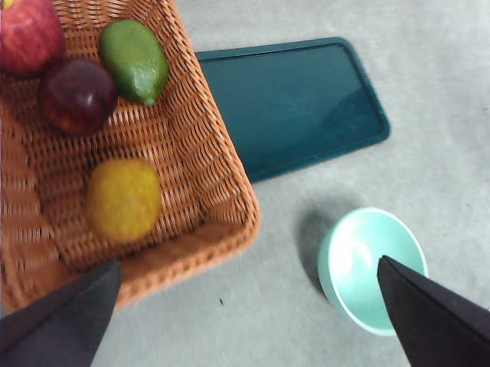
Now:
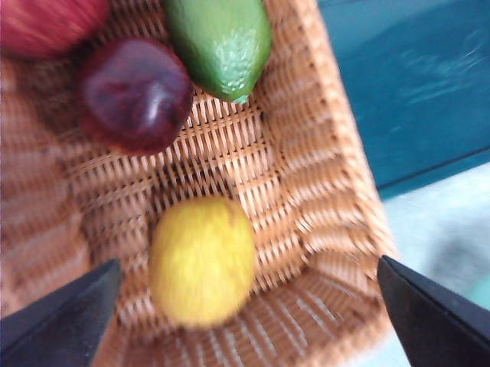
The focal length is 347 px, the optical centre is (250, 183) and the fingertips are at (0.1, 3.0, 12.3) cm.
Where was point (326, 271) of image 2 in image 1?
[216, 219]
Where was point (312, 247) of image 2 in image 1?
[207, 206]
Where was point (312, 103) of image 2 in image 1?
[196, 104]
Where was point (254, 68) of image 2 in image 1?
[156, 81]
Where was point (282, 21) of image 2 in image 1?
[174, 60]
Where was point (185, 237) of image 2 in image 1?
[109, 173]
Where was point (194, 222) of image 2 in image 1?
[115, 165]
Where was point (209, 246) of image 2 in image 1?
[126, 179]
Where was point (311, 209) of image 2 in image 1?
[204, 178]
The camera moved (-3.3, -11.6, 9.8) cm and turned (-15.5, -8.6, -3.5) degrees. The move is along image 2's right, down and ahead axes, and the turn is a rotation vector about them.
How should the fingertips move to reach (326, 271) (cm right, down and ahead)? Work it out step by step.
Match in image 1: (216, 219)
Lens distortion: small
With the camera's turn undone = (216, 219) rotated by (15.5, 8.6, 3.5) degrees = (269, 124)
Disparity in y = 124 - 271 = -147 px
Pixels from centre = 124 - 183 = -59 px
Depth = (focal length · move down - pixels from centre · move ahead) / disparity = (347 · (-11.6) - (-59) · 9.8) / (-147) = (-4025.2 - (-578.2)) / (-147) = -3447 / (-147) = 23.4 cm
Right of the camera = (x - centre x) · depth / focal length = (326 - 250) · 23.4 / 347 = 5.1 cm
Down from the camera = (y - centre y) · depth / focal length = (271 - 183) · 23.4 / 347 = 5.9 cm
Offset = (right, down, depth) - fingertips = (5.1, 5.9, 23.4) - (0.1, 3.0, 12.3) = (5.0, 2.9, 11.1) cm
Between the fingers? no
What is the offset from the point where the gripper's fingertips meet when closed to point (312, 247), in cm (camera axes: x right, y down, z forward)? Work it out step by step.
Match in image 1: (207, 206)
Lens distortion: small
With the camera's turn undone = (207, 206) rotated by (15.5, 8.6, 3.5) degrees = (261, 110)
Disparity in y = 110 - 247 = -137 px
Pixels from centre = 110 - 183 = -73 px
Depth = (focal length · move down - pixels from centre · move ahead) / disparity = (347 · (-11.6) - (-73) · 9.8) / (-137) = (-4025.2 - (-715.4)) / (-137) = -3309.8 / (-137) = 24.2 cm
Right of the camera = (x - centre x) · depth / focal length = (312 - 250) · 24.2 / 347 = 4.3 cm
Down from the camera = (y - centre y) · depth / focal length = (247 - 183) · 24.2 / 347 = 4.5 cm
Offset = (right, down, depth) - fingertips = (4.3, 4.5, 24.2) - (0.1, 3.0, 12.3) = (4.2, 1.5, 11.9) cm
Between the fingers? no
